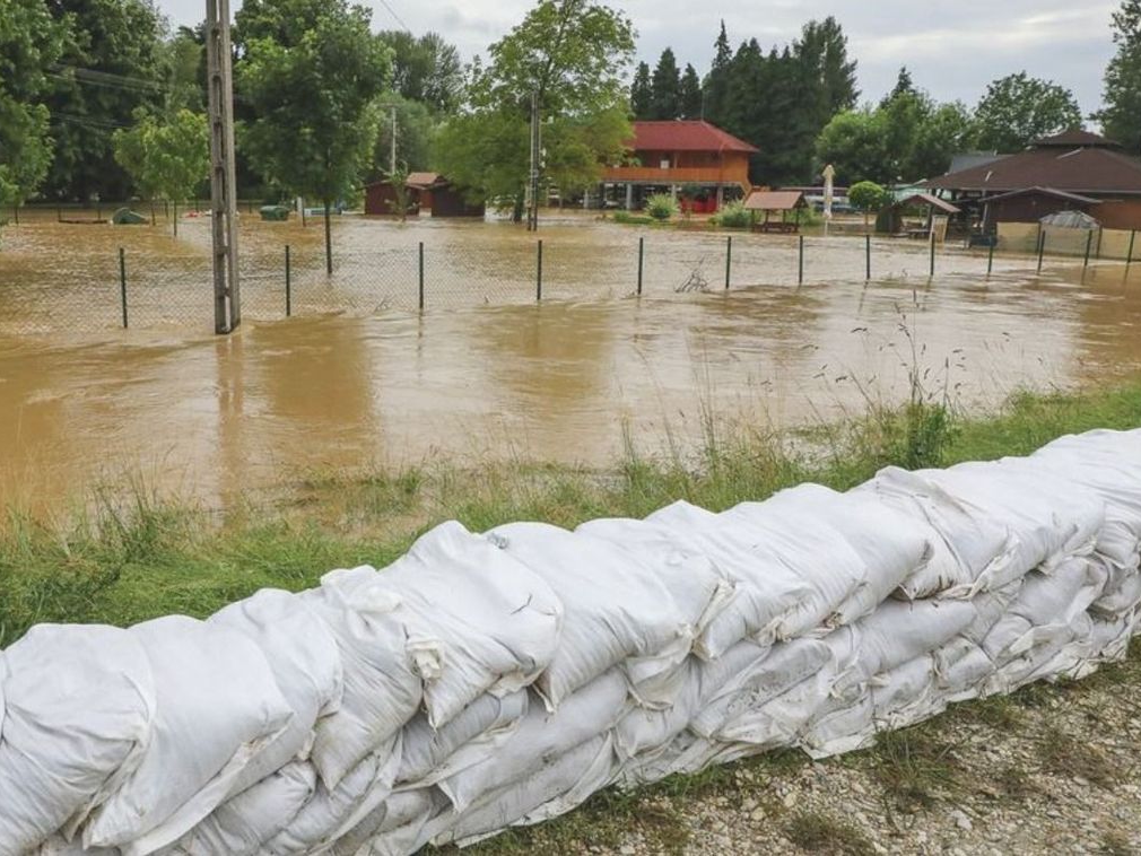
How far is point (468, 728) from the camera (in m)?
3.02
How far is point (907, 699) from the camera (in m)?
3.86
